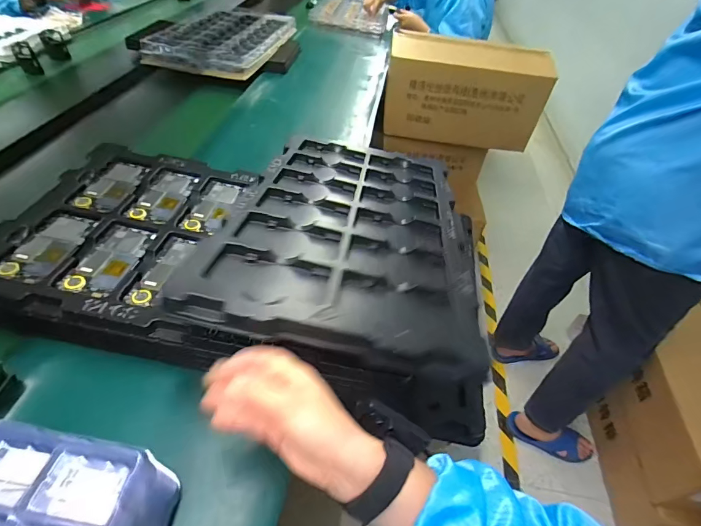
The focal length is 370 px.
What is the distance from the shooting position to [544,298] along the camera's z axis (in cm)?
120.8

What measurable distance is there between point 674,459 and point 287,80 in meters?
1.451

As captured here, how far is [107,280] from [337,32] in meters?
1.489

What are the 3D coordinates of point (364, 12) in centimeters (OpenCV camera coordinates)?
(6.3, -110.7, 165.5)

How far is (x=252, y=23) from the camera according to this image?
4.226ft

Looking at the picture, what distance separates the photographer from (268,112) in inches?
38.91

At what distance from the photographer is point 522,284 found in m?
1.238

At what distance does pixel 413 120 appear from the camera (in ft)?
4.432

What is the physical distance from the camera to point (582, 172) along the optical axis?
92.2cm

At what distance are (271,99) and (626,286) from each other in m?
1.053

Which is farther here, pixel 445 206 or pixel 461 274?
pixel 445 206

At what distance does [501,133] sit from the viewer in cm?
137.1

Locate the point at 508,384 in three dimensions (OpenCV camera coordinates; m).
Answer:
(0.570, 0.440, 1.350)

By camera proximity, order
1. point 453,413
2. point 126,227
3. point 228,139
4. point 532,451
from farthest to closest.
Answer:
point 532,451 → point 228,139 → point 453,413 → point 126,227

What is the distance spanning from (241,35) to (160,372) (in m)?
1.120

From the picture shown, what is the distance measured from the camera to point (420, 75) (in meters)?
1.234

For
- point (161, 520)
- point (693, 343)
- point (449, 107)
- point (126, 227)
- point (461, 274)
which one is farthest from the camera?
point (449, 107)

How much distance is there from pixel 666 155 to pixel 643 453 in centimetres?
77.7

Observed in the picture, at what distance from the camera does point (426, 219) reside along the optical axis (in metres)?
0.603

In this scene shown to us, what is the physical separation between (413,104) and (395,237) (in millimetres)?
948

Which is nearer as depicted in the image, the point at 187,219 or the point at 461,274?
the point at 461,274

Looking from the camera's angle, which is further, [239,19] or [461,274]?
[239,19]

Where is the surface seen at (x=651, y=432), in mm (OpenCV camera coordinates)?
(784, 441, 974)
